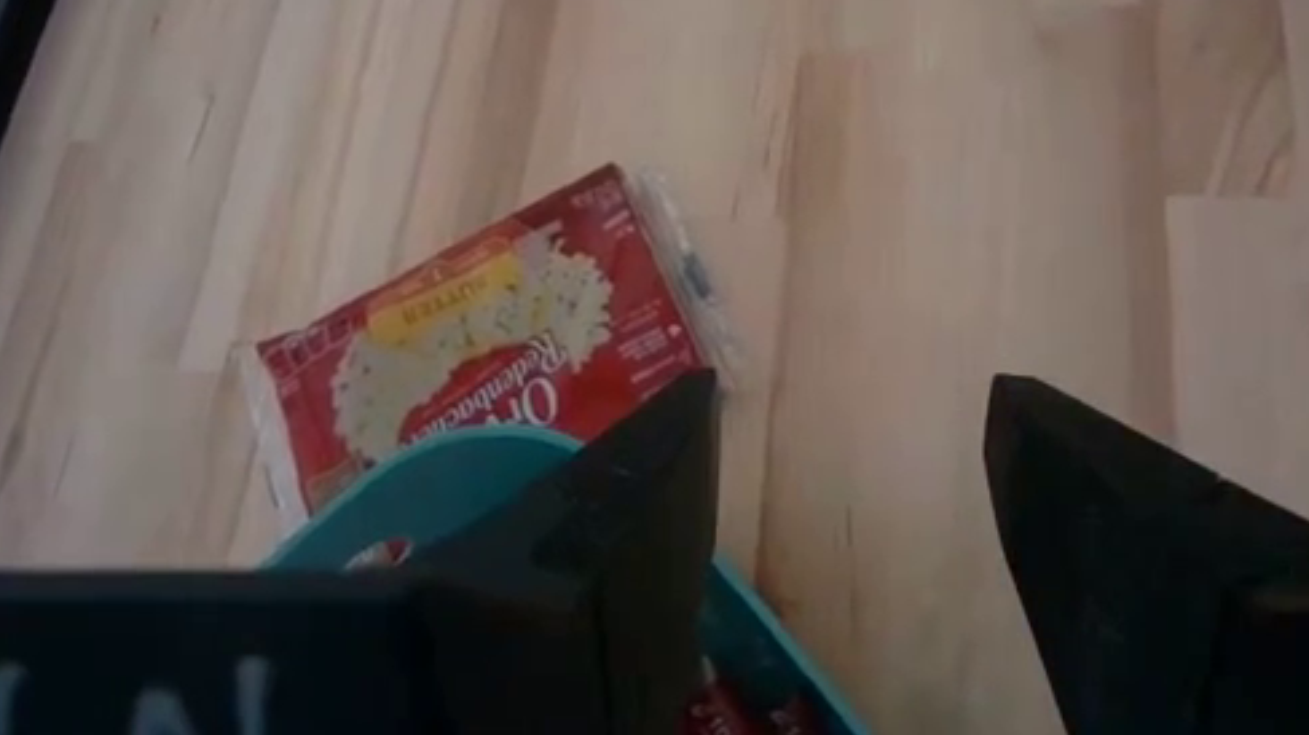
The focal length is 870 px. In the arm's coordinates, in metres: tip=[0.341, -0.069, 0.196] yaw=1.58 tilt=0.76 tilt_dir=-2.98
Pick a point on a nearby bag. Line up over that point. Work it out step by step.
Nearby bag: at (481, 350)
Spot straight below the gripper: (905, 552)
Error right in the picture ~ -0.149 m
Error up in the picture ~ 0.071 m
Picture right, in the arm's axes = (cos(yaw), sin(yaw)) = (cos(1.58), sin(1.58)) = (-0.009, 1.000)
Picture up, in the arm's axes = (-sin(yaw), cos(yaw)) = (-1.000, -0.009)
Move = error right * picture right + error up * picture up = -0.149 * (-0.009, 1.000) + 0.071 * (-1.000, -0.009) = (-0.070, -0.150) m
Goal = tip + move = (0.341, -0.069) + (-0.070, -0.150) = (0.271, -0.219) m
Distance to move = sqrt((-0.070)**2 + (-0.150)**2) = 0.166 m
Lined up to begin with (within 0.02 m)? 0.166 >= 0.02, so no
